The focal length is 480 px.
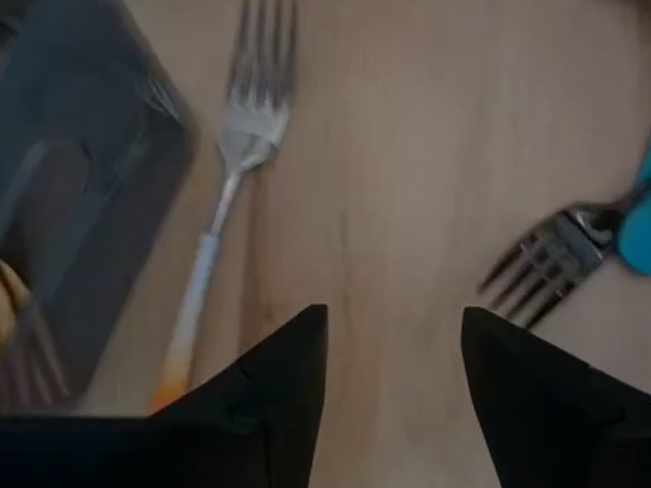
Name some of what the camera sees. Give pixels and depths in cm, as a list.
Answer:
- dark fork (554, 254): 14.1 cm

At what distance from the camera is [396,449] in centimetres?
14.0

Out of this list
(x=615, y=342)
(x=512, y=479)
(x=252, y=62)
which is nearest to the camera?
(x=512, y=479)

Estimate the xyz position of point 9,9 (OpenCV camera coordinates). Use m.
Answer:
(-0.108, -0.081, 0.171)

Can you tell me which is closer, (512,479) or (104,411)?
(512,479)

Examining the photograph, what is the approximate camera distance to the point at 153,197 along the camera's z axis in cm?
15.3

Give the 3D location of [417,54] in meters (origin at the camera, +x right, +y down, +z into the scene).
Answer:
(0.031, -0.064, 0.158)

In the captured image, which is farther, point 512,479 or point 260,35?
point 260,35

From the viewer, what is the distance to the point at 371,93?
15.8cm

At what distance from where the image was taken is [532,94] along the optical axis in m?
0.152

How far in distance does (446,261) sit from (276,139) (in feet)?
0.220

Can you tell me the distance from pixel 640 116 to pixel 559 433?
12.9 centimetres

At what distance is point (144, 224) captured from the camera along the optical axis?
15.4 cm

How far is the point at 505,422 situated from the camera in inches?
3.20

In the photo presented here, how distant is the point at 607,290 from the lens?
0.461ft

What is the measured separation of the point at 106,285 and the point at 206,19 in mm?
95

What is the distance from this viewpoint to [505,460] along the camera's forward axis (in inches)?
3.22

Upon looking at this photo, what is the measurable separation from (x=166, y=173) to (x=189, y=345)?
2.14 inches
